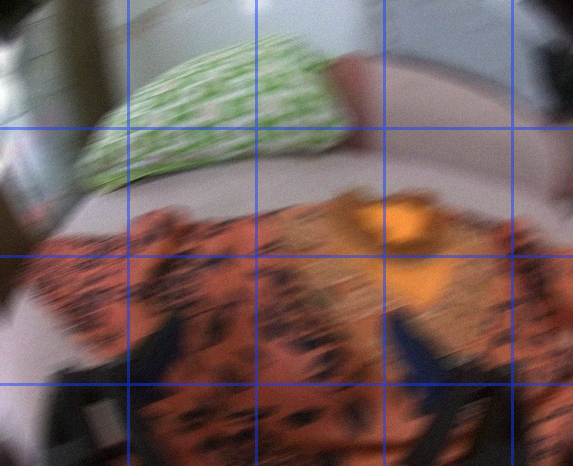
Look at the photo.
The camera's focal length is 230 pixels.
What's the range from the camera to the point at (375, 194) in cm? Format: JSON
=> {"result_cm": 29.9}
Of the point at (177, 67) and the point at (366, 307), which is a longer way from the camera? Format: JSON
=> {"result": "point at (177, 67)"}
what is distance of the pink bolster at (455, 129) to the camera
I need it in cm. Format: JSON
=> {"result_cm": 35.5}
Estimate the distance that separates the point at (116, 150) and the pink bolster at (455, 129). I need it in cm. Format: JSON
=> {"result_cm": 65.6}
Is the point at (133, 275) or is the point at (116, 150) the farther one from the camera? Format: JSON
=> {"result": "point at (116, 150)"}
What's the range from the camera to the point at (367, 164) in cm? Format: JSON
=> {"result_cm": 37.6}
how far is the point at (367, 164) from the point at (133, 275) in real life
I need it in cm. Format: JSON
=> {"result_cm": 38.1}
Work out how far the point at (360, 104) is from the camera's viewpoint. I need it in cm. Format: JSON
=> {"result_cm": 39.8}
